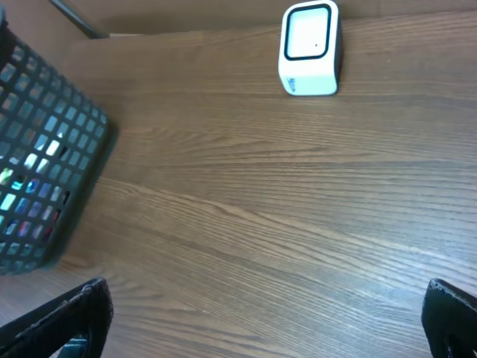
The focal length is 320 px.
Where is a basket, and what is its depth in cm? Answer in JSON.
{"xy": [31, 128], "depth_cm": 53.0}
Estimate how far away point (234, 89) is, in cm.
61.6
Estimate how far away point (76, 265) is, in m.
0.606
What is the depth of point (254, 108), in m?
0.577
